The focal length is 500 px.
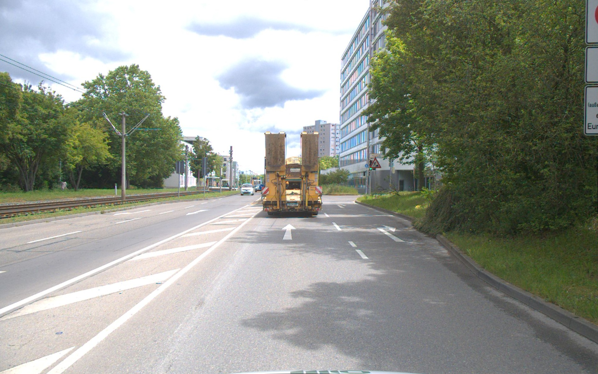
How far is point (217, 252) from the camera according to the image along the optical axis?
416 inches

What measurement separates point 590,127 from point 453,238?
245 inches

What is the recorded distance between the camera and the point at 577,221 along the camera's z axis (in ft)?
33.5

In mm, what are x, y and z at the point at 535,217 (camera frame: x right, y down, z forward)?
(4855, 659, 10553)

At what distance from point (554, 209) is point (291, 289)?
6.61 m

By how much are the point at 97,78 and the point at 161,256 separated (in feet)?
230

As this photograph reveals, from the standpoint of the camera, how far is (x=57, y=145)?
41007mm

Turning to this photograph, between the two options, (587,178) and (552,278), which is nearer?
(552,278)

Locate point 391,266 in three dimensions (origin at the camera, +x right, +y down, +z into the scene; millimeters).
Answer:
(1622, 1450, 9268)

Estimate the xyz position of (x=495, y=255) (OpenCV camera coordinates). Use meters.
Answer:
(3.55, 1.27, 9.31)

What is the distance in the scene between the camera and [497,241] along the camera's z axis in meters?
11.1

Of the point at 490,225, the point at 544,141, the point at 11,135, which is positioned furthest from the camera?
the point at 11,135

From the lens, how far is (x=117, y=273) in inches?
327

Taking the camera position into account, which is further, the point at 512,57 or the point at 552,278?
the point at 512,57

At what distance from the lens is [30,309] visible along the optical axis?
19.6ft

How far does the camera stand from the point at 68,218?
1961 centimetres

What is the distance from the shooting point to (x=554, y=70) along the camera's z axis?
935cm

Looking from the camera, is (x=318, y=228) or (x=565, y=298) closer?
(x=565, y=298)

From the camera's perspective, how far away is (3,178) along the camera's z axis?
180ft

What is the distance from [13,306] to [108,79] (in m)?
77.1

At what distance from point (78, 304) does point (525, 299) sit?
19.0ft

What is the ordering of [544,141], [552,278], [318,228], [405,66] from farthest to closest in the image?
[318,228] → [405,66] → [544,141] → [552,278]

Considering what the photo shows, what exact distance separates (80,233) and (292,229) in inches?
242
